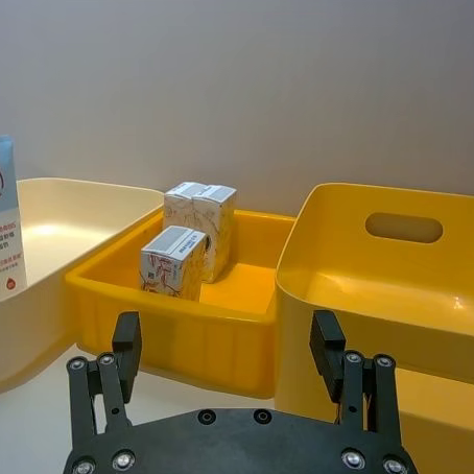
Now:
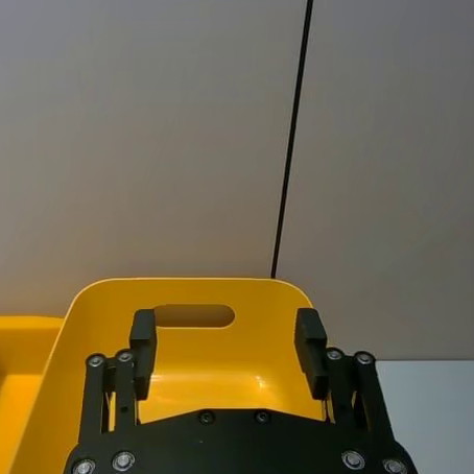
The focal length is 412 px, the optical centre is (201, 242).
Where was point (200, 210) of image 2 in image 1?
[431, 129]
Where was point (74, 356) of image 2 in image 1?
[310, 227]
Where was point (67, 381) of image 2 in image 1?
[307, 236]
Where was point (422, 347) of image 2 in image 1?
out of view
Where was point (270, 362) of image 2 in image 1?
[472, 288]
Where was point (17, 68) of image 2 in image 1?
[322, 14]
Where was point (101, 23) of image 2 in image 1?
out of view
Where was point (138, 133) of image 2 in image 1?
[395, 61]
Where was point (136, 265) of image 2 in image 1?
[364, 177]
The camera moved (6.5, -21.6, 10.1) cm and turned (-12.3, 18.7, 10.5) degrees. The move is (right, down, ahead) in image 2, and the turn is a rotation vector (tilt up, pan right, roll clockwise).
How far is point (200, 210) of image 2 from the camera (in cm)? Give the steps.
In image 1: (431, 129)
Lens distortion: small
With the camera's turn undone = (431, 129) rotated by (12.3, -18.7, -10.5) degrees = (259, 17)
Disparity in y = 17 - 210 = -193 px
Pixels from centre = 17 - 242 = -225 px
Depth = (focal length × move down - pixels from centre × move ahead) / disparity = (412 × (-21.6) - (-225) × 10.1) / (-193) = (-8899.2 - (-2272.5)) / (-193) = -6626.7 / (-193) = 34.3 cm
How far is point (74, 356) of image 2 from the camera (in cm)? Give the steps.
In image 1: (310, 227)
Lens distortion: small
With the camera's turn undone = (310, 227) rotated by (12.3, -18.7, -10.5) degrees = (162, 130)
Disparity in y = 130 - 356 = -226 px
Pixels from centre = 130 - 242 = -112 px
Depth = (focal length × move down - pixels from centre × move ahead) / disparity = (412 × (-21.6) - (-112) × 10.1) / (-226) = (-8899.2 - (-1131.2)) / (-226) = -7768 / (-226) = 34.4 cm
